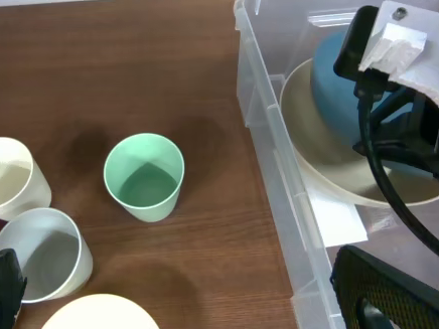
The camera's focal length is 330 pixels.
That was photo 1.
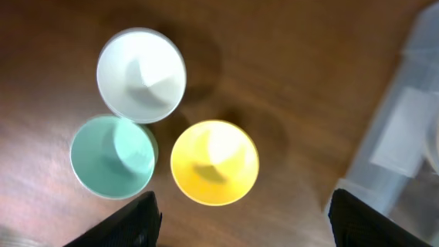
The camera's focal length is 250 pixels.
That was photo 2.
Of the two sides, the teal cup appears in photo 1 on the left.
